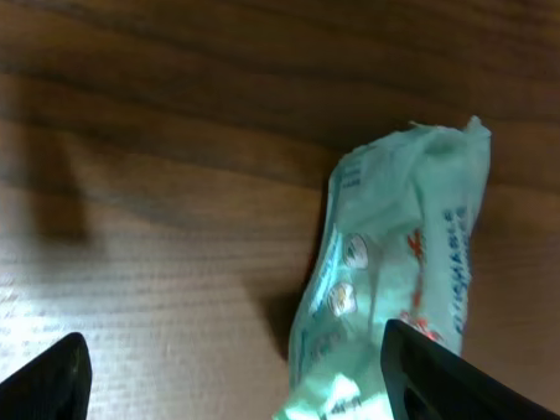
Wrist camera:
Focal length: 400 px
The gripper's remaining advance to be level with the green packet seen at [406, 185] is 3.3 cm.
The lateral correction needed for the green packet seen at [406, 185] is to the right.
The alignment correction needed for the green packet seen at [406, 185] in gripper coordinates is 5.0 cm to the right and 3.3 cm up.
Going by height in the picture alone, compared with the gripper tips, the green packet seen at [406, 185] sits higher.
